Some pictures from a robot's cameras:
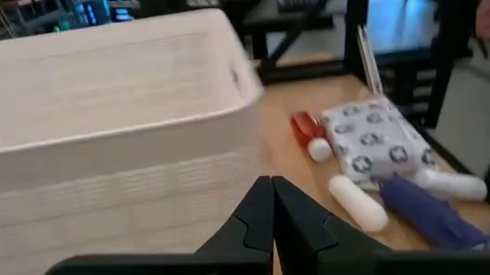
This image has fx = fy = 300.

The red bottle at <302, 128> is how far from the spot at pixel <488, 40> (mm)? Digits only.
385

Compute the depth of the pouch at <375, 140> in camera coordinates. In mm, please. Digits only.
406

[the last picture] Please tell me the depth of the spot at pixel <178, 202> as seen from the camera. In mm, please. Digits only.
174

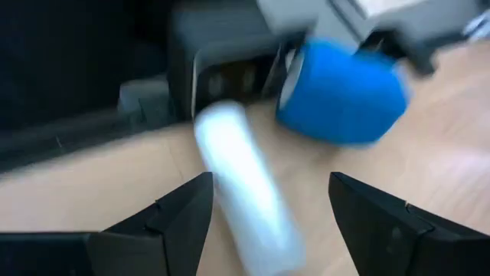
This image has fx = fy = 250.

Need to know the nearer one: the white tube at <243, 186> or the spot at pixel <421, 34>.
white tube at <243, 186>

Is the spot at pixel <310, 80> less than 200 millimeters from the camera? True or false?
True.

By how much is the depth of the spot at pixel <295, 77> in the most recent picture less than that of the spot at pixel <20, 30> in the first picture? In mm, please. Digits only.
3603

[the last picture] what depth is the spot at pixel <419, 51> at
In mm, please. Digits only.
236

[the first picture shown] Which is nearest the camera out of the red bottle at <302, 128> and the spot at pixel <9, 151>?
spot at pixel <9, 151>

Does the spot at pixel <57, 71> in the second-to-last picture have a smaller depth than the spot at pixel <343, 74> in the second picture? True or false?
False.

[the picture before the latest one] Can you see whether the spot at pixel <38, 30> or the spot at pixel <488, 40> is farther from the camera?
spot at pixel <38, 30>

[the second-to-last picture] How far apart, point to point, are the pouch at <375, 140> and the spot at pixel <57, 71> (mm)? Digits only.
437

